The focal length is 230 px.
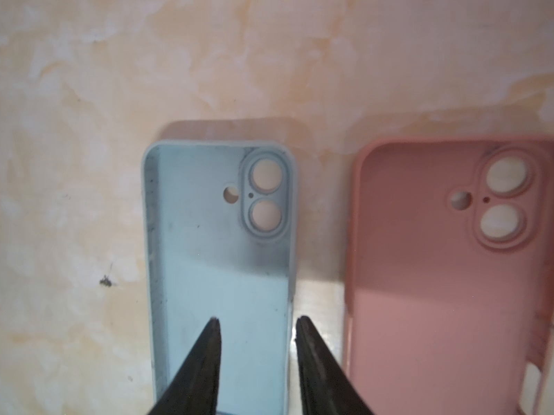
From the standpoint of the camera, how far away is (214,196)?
11.0cm

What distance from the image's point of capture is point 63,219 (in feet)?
0.406

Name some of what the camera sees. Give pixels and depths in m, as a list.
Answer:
- pink case (456,268): 0.104 m
- light blue case (223,268): 0.116 m

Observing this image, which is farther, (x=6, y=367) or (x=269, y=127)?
(x=6, y=367)

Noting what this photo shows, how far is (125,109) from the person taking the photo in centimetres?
10.9

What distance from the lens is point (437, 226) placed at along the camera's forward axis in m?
0.101

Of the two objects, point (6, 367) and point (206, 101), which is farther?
point (6, 367)

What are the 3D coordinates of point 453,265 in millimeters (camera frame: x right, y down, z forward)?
(73, 22, 104)

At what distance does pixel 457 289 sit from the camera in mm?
105

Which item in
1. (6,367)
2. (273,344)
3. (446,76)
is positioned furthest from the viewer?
(6,367)

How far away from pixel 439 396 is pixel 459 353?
0.022 meters

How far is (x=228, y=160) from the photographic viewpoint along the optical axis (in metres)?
0.106

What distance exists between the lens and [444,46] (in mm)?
93

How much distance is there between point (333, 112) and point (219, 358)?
10.4 cm

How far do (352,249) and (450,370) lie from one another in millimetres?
67

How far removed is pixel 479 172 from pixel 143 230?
0.154 meters

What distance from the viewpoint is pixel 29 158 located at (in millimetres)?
119

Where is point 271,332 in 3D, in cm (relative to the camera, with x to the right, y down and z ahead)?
(-0.3, 5.8, 11.9)
